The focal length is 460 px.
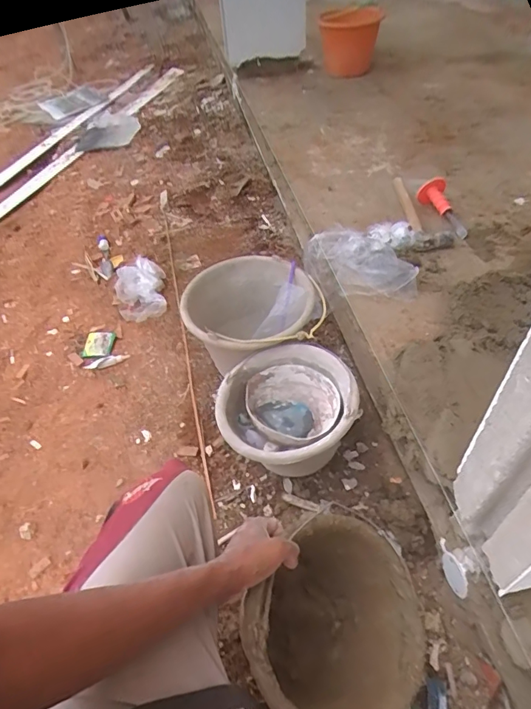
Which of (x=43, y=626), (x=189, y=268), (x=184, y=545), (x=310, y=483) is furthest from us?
(x=189, y=268)

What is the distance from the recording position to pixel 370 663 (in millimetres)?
641

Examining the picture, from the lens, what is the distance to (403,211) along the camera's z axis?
3.957 feet

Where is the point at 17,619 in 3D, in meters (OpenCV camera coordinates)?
(-0.196, 0.210, 0.363)

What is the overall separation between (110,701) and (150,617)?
8.6 cm

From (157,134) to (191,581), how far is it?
6.608 ft

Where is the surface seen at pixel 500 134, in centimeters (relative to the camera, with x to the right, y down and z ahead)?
(77.1, -72.1, 150.1)

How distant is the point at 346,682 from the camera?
647 mm

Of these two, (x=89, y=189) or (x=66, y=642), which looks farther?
(x=89, y=189)

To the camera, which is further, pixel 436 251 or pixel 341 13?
pixel 341 13

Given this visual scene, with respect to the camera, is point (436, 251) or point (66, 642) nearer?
point (66, 642)

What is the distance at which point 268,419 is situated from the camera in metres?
0.875

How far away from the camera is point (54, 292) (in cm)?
145.7

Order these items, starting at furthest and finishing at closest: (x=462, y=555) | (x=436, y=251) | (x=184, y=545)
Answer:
(x=436, y=251)
(x=462, y=555)
(x=184, y=545)

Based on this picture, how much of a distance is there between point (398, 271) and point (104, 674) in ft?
2.861

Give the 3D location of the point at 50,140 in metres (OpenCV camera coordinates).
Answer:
(-0.931, -0.923, 1.977)

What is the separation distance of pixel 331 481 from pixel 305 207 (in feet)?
2.536

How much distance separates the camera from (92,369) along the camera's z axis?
1.183 metres

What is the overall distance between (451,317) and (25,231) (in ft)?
5.037

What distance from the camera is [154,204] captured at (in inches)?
65.94

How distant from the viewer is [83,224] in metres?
1.655

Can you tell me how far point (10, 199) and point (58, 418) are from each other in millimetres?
1222

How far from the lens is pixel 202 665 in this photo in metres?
0.489
